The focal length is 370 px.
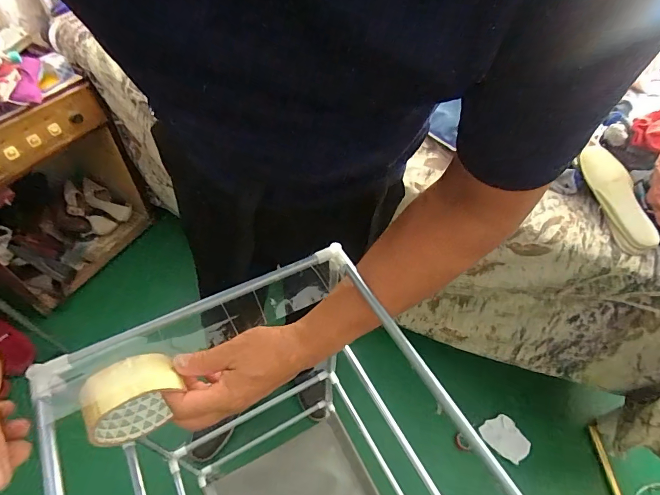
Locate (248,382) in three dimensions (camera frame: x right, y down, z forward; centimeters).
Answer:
(-7.8, 12.9, 35.7)

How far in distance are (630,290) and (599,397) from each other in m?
0.64

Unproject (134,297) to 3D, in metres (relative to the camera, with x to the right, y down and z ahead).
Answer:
(-0.773, 0.198, 1.486)

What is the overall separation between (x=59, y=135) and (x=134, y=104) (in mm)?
226

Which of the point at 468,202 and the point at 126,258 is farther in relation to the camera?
the point at 126,258

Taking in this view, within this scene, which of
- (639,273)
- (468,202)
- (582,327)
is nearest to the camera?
(468,202)

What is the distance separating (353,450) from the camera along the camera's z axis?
73.2 cm

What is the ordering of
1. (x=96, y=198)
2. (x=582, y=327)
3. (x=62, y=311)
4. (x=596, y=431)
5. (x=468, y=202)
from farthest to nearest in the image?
(x=96, y=198)
(x=62, y=311)
(x=596, y=431)
(x=582, y=327)
(x=468, y=202)

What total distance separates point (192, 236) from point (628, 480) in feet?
4.72

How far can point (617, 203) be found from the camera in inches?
29.91

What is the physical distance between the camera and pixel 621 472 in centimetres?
115.3

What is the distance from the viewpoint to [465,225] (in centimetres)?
33.3

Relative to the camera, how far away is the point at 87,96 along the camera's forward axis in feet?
3.69

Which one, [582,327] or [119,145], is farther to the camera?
[119,145]

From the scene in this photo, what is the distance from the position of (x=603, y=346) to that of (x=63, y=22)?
1617 mm

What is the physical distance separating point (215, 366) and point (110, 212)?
1.32 m

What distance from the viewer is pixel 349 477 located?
71.1 cm

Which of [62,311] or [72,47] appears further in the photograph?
[62,311]

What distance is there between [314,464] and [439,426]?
20.79 inches

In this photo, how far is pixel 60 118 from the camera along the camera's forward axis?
1.04 m

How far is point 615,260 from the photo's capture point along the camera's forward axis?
0.72 metres

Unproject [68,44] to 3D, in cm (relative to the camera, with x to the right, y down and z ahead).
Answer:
(-72.7, -56.3, 104.3)

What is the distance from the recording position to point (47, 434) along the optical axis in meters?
0.27
